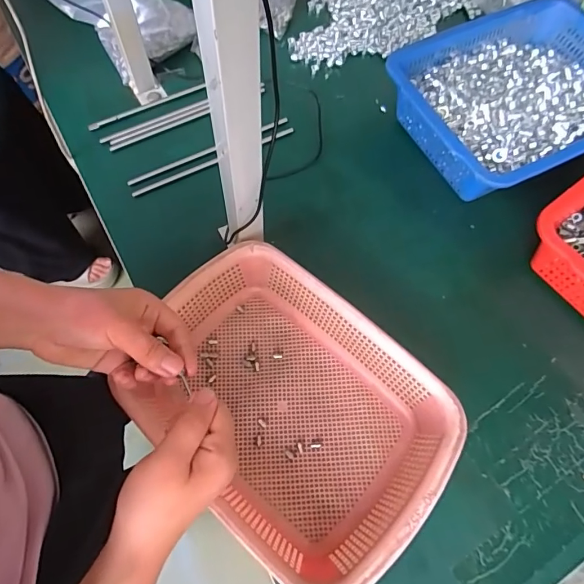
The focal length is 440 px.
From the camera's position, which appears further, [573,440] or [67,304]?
[573,440]

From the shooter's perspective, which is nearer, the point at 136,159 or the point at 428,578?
the point at 428,578

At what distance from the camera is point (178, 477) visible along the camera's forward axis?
10.39 inches

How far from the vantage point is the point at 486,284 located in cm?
56.1

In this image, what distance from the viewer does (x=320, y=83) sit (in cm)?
67.2

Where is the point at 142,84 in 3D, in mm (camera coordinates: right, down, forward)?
(-233, -322, 654)

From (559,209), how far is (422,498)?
0.34 m

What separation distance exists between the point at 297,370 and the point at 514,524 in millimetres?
259

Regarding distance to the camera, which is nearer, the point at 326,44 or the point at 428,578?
the point at 428,578

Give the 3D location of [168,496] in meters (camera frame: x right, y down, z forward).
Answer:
(-0.072, 0.118, 0.262)

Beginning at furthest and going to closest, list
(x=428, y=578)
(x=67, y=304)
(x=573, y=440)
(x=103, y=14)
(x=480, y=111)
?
(x=103, y=14) > (x=480, y=111) > (x=573, y=440) > (x=428, y=578) > (x=67, y=304)

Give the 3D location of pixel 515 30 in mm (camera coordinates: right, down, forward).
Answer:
(322, -381, 631)

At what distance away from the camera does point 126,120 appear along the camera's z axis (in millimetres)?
618

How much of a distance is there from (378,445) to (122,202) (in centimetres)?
43.3

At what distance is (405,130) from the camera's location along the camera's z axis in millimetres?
627

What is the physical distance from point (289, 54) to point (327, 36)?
70 millimetres

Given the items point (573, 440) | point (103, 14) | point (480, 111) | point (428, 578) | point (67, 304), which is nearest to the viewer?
point (67, 304)

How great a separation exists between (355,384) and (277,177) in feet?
0.96

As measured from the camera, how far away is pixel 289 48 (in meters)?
0.69

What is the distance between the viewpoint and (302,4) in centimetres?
73.9

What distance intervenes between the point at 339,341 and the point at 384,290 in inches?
3.89

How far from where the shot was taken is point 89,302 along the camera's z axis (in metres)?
0.29

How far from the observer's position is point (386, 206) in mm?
590
